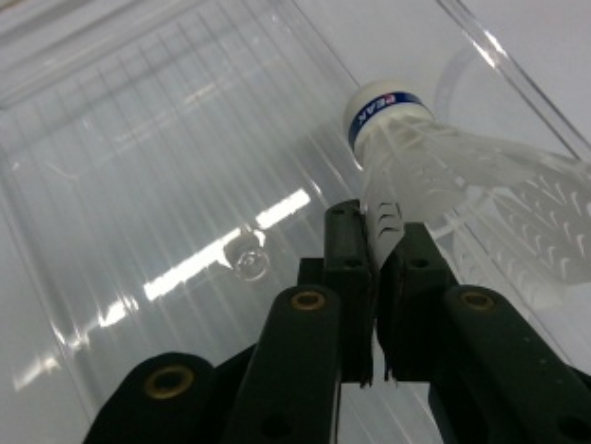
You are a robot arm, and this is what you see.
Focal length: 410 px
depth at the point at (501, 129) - 160 millimeters.
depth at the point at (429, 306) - 77 millimeters.
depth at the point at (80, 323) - 163 millimeters.
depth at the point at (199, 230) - 167 millimeters.
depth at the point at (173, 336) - 156 millimeters.
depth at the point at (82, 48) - 198 millimeters.
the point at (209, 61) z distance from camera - 187 millimeters.
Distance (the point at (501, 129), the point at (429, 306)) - 114 millimeters.
